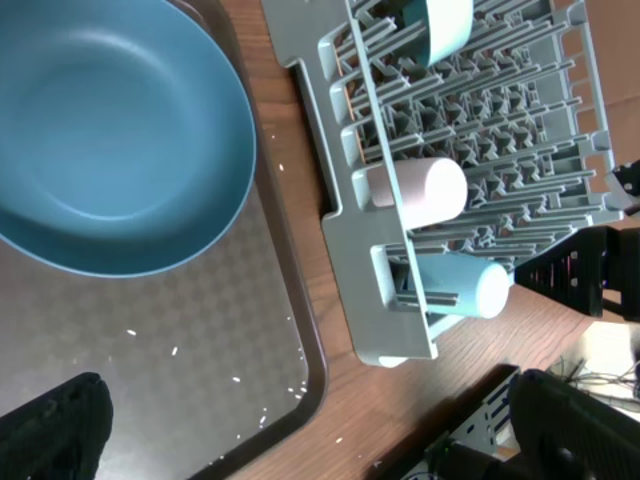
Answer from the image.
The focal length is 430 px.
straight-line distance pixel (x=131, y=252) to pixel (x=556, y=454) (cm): 29.0
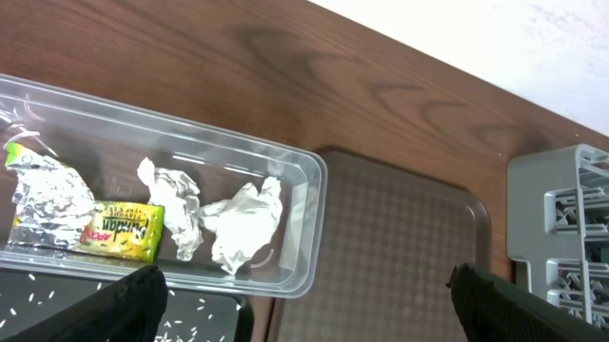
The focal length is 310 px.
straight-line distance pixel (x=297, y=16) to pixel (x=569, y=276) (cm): 50.8
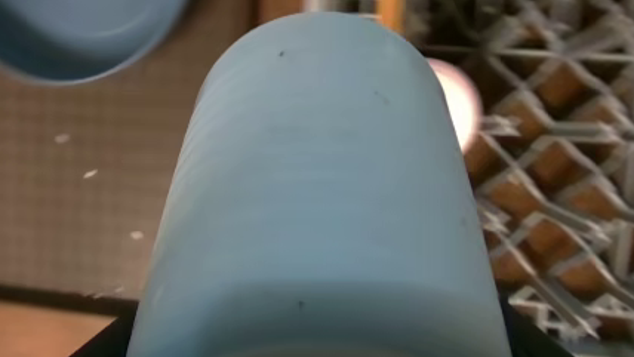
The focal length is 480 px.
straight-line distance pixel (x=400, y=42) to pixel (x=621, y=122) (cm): 28.1
